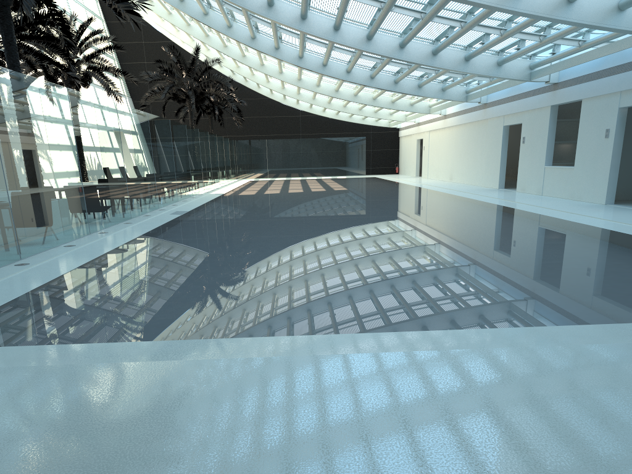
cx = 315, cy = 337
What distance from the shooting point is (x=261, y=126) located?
38858mm

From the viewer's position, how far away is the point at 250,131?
1532 inches

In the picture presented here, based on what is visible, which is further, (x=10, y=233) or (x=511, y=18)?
(x=511, y=18)

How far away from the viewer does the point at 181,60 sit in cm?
2660

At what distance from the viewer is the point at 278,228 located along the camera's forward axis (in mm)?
11161

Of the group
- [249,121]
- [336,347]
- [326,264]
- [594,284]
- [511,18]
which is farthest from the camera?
[249,121]

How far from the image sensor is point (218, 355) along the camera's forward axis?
12.7 ft

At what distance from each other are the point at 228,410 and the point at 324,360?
3.03ft

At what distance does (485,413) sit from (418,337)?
1383 millimetres

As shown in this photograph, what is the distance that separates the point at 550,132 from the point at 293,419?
55.1 ft

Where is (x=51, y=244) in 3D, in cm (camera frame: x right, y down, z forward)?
(-438, -154, 892)

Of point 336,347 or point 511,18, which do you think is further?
point 511,18

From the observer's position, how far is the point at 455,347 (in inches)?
153

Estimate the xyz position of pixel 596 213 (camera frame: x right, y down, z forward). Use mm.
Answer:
(6091, -2677, 11684)

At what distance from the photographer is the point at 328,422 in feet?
9.21

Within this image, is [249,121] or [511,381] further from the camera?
[249,121]

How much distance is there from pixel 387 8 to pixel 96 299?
33.5 feet

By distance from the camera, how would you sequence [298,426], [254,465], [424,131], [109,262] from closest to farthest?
[254,465]
[298,426]
[109,262]
[424,131]

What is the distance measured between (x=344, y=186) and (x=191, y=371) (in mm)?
23970

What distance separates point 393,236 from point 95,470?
7.92 metres

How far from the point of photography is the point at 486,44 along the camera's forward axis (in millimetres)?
13678

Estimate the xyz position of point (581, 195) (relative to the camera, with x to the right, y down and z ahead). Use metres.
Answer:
(7.23, -3.87, 14.68)

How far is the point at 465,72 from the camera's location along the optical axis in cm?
1556
